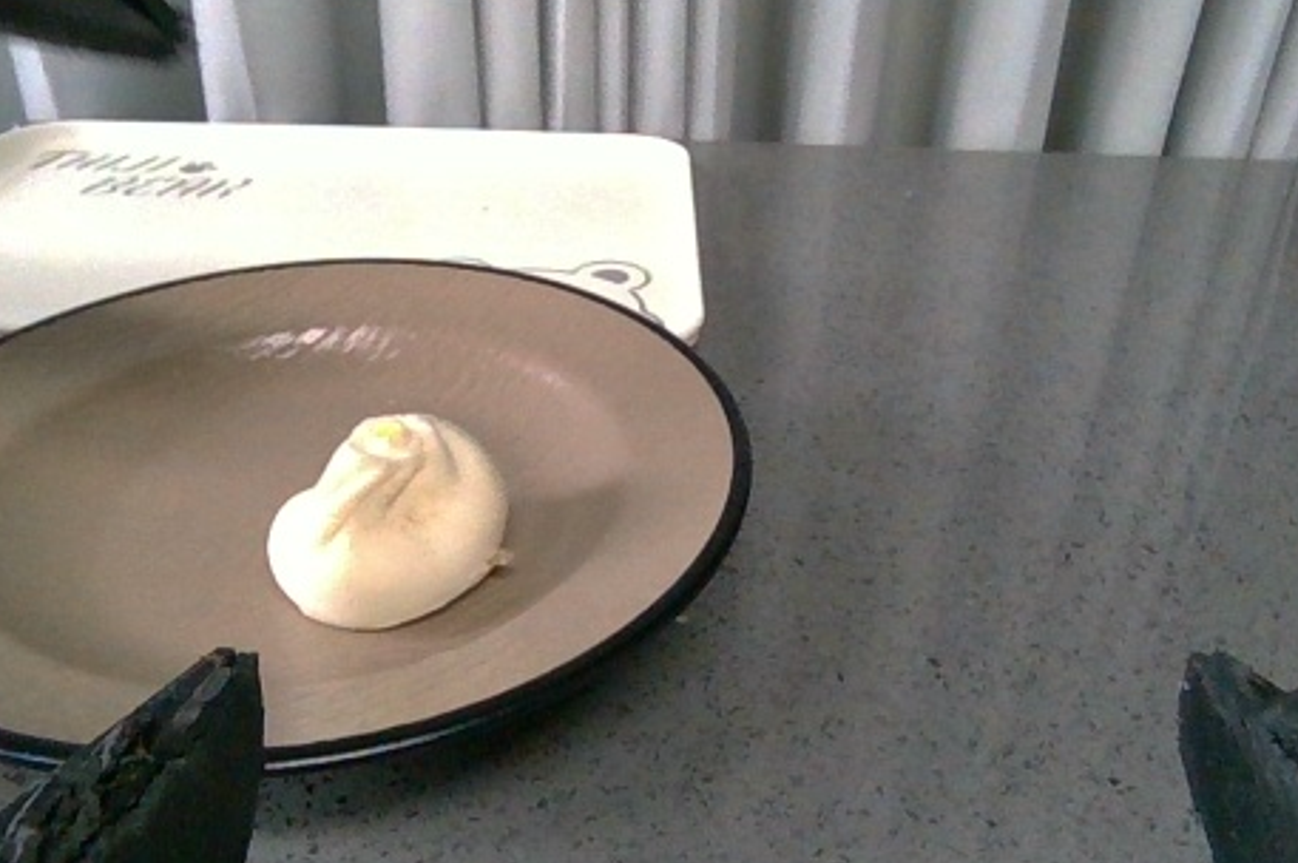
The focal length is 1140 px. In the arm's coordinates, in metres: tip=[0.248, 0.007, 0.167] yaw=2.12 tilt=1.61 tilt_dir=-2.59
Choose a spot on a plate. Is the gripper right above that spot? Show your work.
Plate: at (32, 543)
Spot straight below the gripper: below the picture
Error right in the picture ~ -0.155 m
Error up in the picture ~ 0.158 m
Picture right, in the arm's axes = (cos(yaw), sin(yaw)) = (cos(2.12), sin(2.12)) = (-0.522, 0.853)
Picture up, in the arm's axes = (-sin(yaw), cos(yaw)) = (-0.853, -0.522)
Move = error right * picture right + error up * picture up = -0.155 * (-0.522, 0.853) + 0.158 * (-0.853, -0.522) = (-0.054, -0.215) m
New position = tip + move = (0.248, 0.007) + (-0.054, -0.215) = (0.194, -0.208) m
Length of the move = sqrt((-0.054)**2 + (-0.215)**2) = 0.222 m
Lined up (within 0.02 m)? 0.222 >= 0.02, so no
